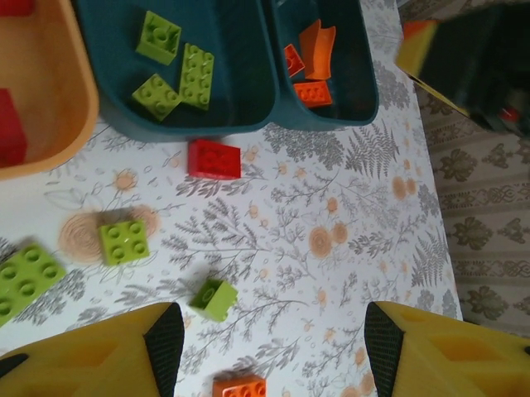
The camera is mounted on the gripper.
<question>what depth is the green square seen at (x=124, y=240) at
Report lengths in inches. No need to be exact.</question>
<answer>The green square seen at (x=124, y=240) sits about 10 in away.</answer>
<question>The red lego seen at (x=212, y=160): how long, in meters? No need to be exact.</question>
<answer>That's around 0.05 m.</answer>
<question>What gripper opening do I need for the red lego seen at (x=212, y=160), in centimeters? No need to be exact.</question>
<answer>About 4 cm.</answer>
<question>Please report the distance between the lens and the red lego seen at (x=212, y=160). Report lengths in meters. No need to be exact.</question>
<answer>Roughly 0.31 m from the viewpoint.</answer>
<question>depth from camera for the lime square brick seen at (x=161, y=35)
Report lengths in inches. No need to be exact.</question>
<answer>I'd estimate 12 in.</answer>
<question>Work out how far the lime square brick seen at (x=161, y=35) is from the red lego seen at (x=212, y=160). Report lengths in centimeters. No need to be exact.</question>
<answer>Straight line: 12 cm.</answer>
